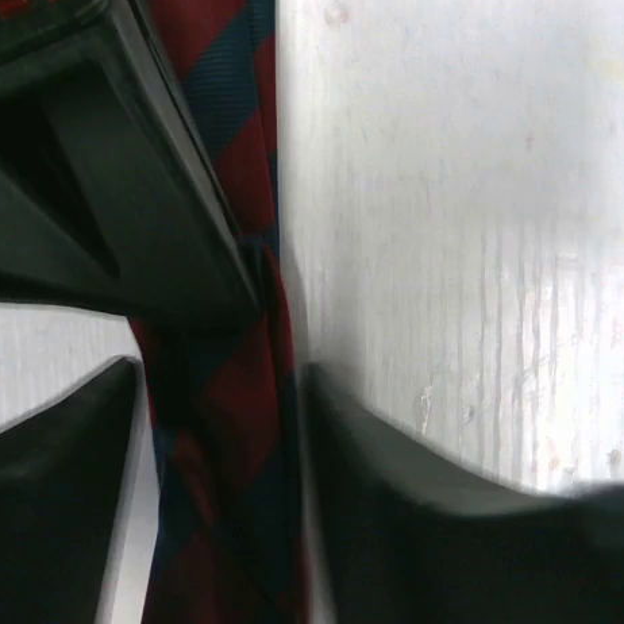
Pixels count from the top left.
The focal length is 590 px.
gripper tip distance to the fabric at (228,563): 5 cm
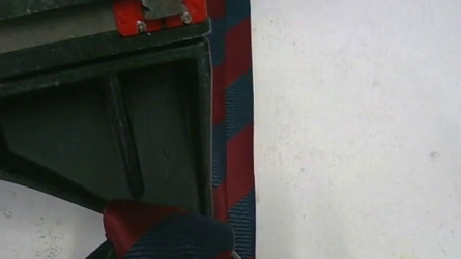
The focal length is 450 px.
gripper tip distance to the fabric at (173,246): 3 cm
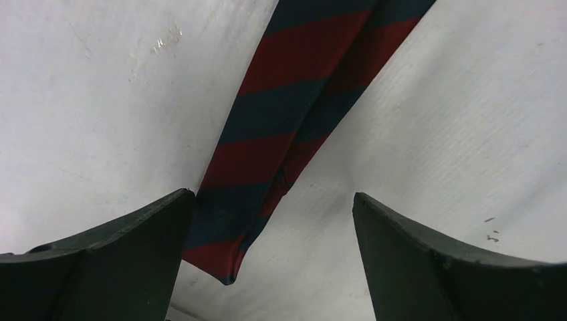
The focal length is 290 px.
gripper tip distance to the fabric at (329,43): 8 cm
